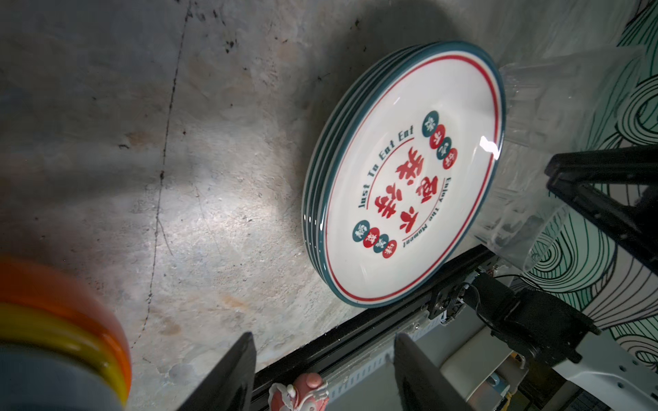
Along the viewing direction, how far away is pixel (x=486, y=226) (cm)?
28.0 cm
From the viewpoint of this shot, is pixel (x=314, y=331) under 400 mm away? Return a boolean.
True
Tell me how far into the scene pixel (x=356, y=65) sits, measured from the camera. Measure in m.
0.156 m
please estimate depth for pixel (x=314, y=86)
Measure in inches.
5.8 in
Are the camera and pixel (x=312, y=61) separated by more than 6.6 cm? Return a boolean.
True
